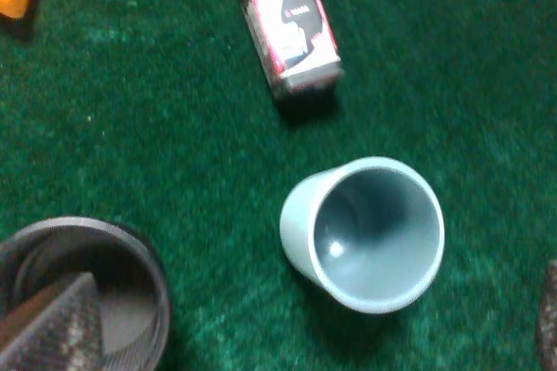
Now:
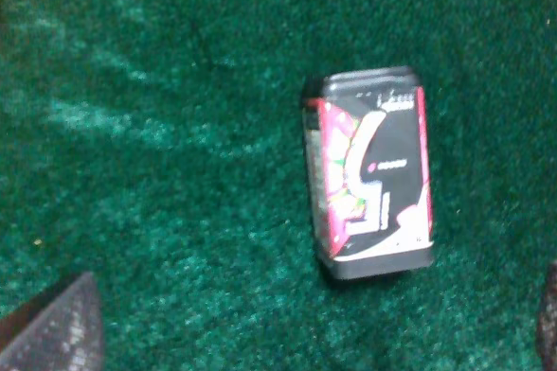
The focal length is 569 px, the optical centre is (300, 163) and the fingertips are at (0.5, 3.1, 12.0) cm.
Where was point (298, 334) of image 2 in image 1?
[276, 160]
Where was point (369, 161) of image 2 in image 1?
[285, 9]
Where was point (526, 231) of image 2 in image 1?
[413, 66]
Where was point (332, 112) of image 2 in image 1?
out of view
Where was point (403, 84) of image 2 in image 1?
out of view
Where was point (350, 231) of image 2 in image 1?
[284, 55]
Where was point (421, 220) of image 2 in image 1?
[327, 42]
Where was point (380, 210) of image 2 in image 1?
[300, 39]
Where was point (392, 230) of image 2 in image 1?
[311, 50]
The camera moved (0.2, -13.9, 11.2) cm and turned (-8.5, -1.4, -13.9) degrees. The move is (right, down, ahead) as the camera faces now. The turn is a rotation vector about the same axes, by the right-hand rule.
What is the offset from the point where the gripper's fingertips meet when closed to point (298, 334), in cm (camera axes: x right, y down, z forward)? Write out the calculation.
Same point in image 1: (276, 160)
Lens distortion: small
With the camera's turn undone = (276, 160) rotated by (8.5, 1.4, 13.9) degrees = (301, 72)
Shift in y = 72 - 334 = -262 px
Pixels from centre = 72 - 163 = -91 px
Depth = (focal length * move down - pixels from centre * move ahead) / shift = (569 * (-13.9) - (-91) * 11.2) / (-262) = (-7909.1 - (-1019.2)) / (-262) = -6889.9 / (-262) = 26.3 cm
Right of the camera = (x - centre x) * depth / focal length = (298 - 300) * 26.3 / 569 = -0.1 cm
Down from the camera = (y - centre y) * depth / focal length = (334 - 163) * 26.3 / 569 = 7.9 cm
Offset = (right, down, depth) - fingertips = (-0.1, 7.9, 26.3) - (0.5, 3.1, 12.0) = (-0.6, 4.8, 14.3) cm
Would the fingertips close on that exact spot? no
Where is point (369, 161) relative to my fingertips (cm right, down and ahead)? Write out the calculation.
Same point in image 1: (285, 9)
Lens distortion: small
With the camera's turn undone = (285, 9) rotated by (8.5, 1.4, 13.9) degrees = (348, -83)
Shift in y = -83 - 161 = -244 px
Pixels from centre = -83 - 163 = -246 px
Depth = (focal length * move down - pixels from centre * move ahead) / shift = (569 * (-13.9) - (-246) * 11.2) / (-244) = (-7909.1 - (-2755.2)) / (-244) = -5153.9 / (-244) = 21.1 cm
Right of the camera = (x - centre x) * depth / focal length = (369 - 300) * 21.1 / 569 = 2.6 cm
Down from the camera = (y - centre y) * depth / focal length = (161 - 163) * 21.1 / 569 = -0.1 cm
Offset = (right, down, depth) - fingertips = (2.6, -0.1, 21.1) - (0.5, 3.1, 12.0) = (2.1, -3.2, 9.1) cm
Would the fingertips close on that exact spot? no
